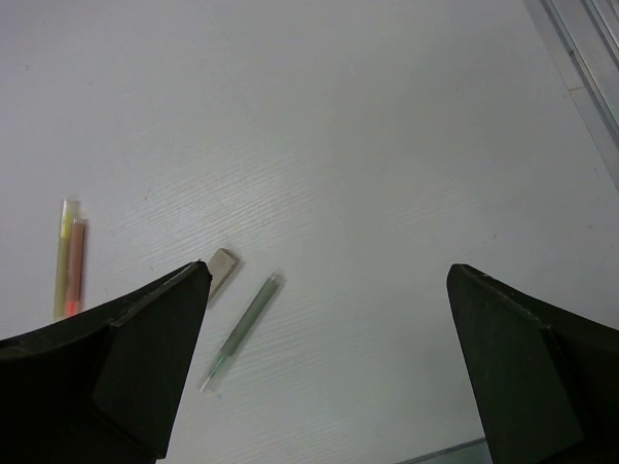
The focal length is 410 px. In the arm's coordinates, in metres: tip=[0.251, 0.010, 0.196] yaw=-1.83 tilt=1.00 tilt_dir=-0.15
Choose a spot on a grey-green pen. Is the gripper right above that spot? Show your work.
Grey-green pen: at (218, 370)
Where the gripper would land: (368, 270)
Gap right in the picture ≈ -0.132 m
Gap up in the picture ≈ -0.086 m
Picture right, in the arm's axes = (cos(yaw), sin(yaw)) = (cos(-1.83), sin(-1.83)) = (-0.256, -0.967)
Picture up, in the arm's axes = (-sin(yaw), cos(yaw)) = (0.967, -0.256)
Move = gap right × picture right + gap up × picture up = -0.132 × (-0.256, -0.967) + (-0.086) × (0.967, -0.256) = (-0.049, 0.150) m
Goal = tip + move = (0.251, 0.010) + (-0.049, 0.150) = (0.202, 0.160) m
Length of the move = √((-0.049)² + 0.150²) = 0.158 m
Lined up (within 0.02 m)? 0.158 ≥ 0.02, so no
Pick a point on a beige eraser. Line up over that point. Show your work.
Beige eraser: at (222, 263)
Where the gripper would land: (368, 270)
Gap right in the picture ≈ -0.127 m
Gap up in the picture ≈ 0.007 m
Picture right, in the arm's axes = (cos(yaw), sin(yaw)) = (cos(-1.83), sin(-1.83)) = (-0.256, -0.967)
Picture up, in the arm's axes = (-sin(yaw), cos(yaw)) = (0.967, -0.256)
Move = gap right × picture right + gap up × picture up = -0.127 × (-0.256, -0.967) + 0.007 × (0.967, -0.256) = (0.039, 0.121) m
Goal = tip + move = (0.251, 0.010) + (0.039, 0.121) = (0.290, 0.131) m
Length of the move = √(0.039² + 0.121²) = 0.127 m
Lined up already (within 0.02 m)? 0.127 ≥ 0.02, so no
